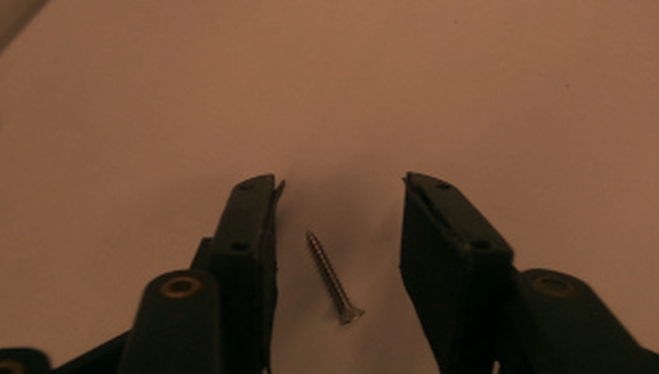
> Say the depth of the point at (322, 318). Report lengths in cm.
11.6
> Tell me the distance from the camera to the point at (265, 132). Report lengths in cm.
11.9
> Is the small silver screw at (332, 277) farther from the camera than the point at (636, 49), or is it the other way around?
point at (636, 49)
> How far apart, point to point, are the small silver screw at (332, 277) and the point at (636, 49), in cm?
11.0
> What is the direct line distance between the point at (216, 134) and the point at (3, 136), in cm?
5.4
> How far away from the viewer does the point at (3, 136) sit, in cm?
10.9
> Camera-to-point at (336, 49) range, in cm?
12.5
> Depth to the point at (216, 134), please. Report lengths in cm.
11.7
